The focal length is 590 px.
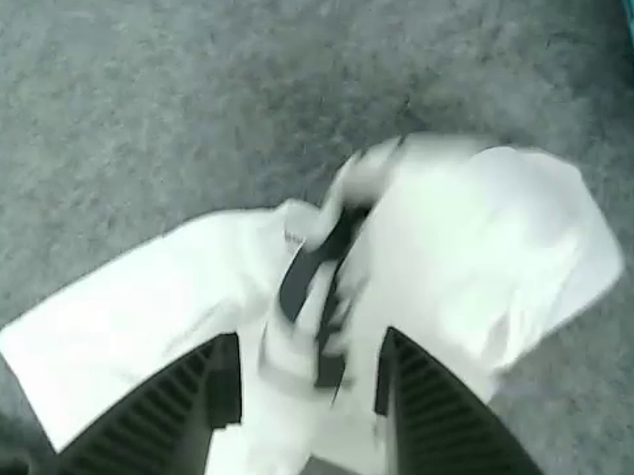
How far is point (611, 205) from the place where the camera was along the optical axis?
0.310 metres

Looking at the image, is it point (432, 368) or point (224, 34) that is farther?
point (224, 34)

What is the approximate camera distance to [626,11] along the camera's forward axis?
31.9 cm

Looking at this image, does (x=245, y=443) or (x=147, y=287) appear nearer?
(x=245, y=443)

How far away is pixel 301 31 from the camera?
0.336 meters

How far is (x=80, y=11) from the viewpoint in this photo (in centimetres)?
34.5

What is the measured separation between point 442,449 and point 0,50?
35.6 cm

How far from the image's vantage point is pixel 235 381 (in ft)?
0.397

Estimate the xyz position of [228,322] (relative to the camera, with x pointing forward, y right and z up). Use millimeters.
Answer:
(301, -46, -44)

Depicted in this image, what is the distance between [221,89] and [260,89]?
22 mm

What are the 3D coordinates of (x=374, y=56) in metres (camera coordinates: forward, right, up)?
(0.331, 0.031, 0.100)

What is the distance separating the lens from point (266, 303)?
0.298m

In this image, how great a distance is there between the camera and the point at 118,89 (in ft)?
1.097

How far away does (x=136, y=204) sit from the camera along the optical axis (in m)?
0.321

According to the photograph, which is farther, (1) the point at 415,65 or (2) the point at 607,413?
(1) the point at 415,65

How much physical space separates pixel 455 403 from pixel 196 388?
0.155ft

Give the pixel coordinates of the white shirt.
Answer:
(472,247)

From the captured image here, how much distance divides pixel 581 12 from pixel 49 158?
0.993 ft
